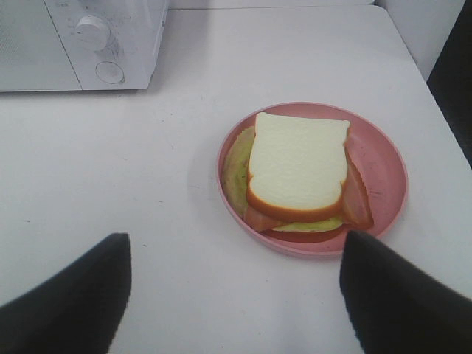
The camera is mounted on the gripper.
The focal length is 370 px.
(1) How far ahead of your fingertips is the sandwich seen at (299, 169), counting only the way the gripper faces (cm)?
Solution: 25 cm.
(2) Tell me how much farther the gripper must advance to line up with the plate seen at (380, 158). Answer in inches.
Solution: 12 in from the fingertips.
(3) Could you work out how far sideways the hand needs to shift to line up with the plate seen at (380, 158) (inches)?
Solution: Estimate: 7 in right.
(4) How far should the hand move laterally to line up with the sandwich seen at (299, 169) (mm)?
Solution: It comes to 69 mm right.
